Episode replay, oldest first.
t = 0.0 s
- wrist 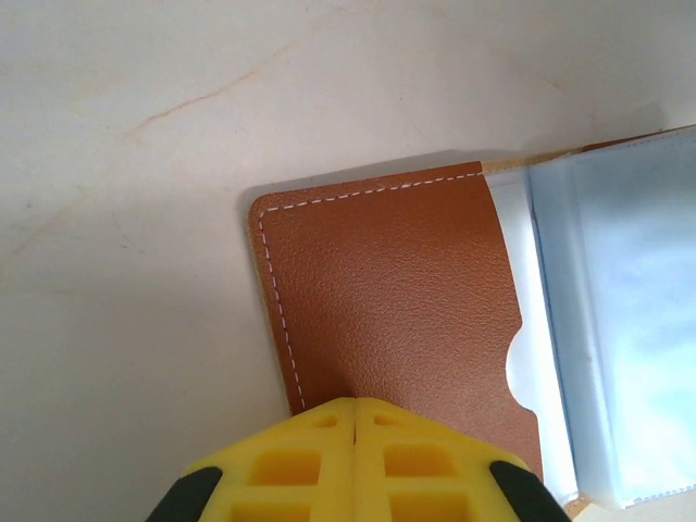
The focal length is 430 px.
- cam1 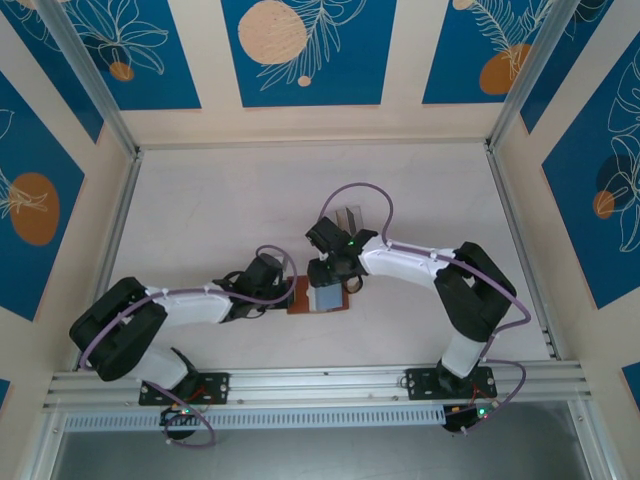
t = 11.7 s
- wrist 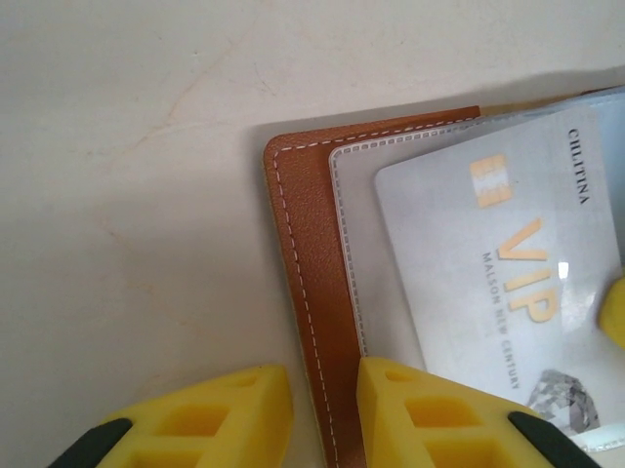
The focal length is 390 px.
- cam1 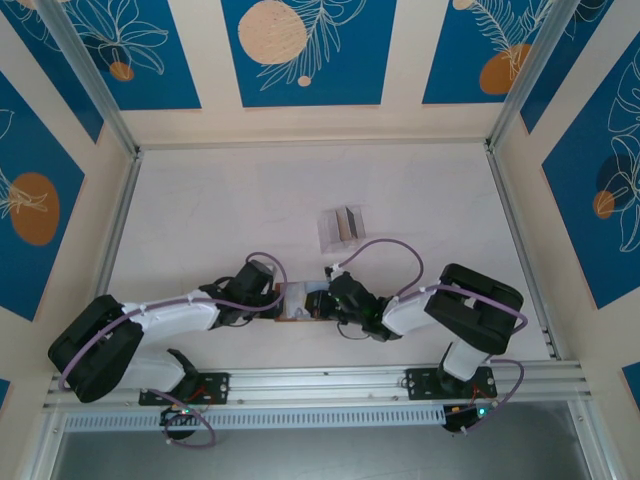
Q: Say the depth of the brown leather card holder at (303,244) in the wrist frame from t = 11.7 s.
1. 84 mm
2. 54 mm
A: 1.
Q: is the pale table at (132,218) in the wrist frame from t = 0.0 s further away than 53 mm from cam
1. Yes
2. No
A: 1.
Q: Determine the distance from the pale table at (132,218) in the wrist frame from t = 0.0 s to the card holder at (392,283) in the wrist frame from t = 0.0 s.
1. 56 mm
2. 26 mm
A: 1.
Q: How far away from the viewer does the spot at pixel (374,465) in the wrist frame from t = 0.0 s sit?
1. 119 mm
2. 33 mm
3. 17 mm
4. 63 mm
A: 4.
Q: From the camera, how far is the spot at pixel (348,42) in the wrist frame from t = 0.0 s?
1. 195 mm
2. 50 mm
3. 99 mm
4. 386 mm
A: 3.
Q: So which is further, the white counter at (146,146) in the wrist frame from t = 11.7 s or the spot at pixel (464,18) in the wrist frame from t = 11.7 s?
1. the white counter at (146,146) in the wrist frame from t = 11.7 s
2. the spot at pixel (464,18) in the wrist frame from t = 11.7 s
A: 2.
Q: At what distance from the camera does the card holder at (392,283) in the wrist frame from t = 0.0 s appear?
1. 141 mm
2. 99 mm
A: 2.
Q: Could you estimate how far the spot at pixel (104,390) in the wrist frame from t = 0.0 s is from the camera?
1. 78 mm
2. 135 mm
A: 1.
